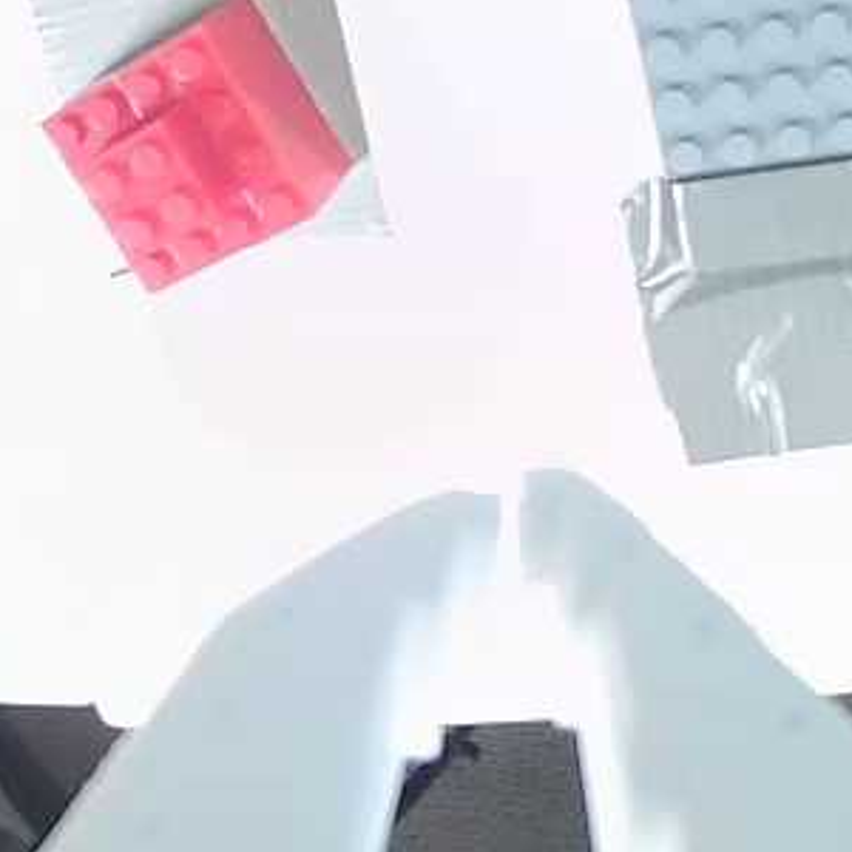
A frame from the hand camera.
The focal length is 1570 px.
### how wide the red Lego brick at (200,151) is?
About 3.6 centimetres

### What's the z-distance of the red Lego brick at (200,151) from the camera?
About 22.1 centimetres

